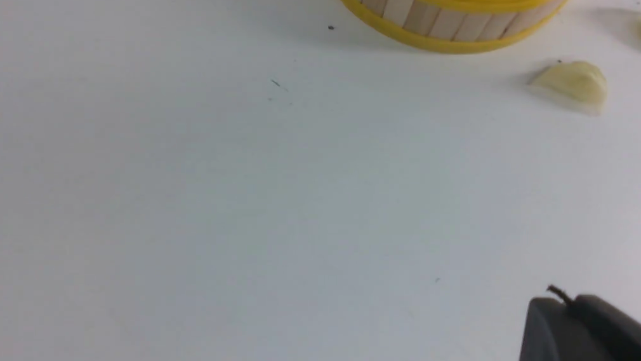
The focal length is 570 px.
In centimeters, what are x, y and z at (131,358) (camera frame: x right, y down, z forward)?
(-11.0, 10.4, 33.8)

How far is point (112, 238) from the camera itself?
14.18 inches

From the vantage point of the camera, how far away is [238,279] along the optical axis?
359mm

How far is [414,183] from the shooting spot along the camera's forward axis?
0.39 m

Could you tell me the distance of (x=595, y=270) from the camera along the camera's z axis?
385 mm

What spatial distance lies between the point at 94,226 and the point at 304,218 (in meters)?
0.13

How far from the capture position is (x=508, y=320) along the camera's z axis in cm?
36.7

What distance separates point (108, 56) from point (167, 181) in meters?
0.10

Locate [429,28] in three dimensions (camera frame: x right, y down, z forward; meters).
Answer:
(0.077, -0.107, 0.403)

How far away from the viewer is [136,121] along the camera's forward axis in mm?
387

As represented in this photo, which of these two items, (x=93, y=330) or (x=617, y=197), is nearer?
(x=93, y=330)

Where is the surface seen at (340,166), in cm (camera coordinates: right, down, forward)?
(1.4, -1.0, 39.0)

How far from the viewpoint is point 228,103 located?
39.8cm

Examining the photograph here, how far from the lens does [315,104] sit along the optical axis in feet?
1.32

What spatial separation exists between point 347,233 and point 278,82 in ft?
0.39

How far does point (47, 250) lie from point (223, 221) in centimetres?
10.5

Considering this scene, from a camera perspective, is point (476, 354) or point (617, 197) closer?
point (476, 354)

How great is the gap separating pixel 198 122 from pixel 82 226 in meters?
0.10

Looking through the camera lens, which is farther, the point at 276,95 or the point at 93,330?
the point at 276,95

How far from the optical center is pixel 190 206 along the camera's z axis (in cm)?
37.1

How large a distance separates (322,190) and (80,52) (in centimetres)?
18.9
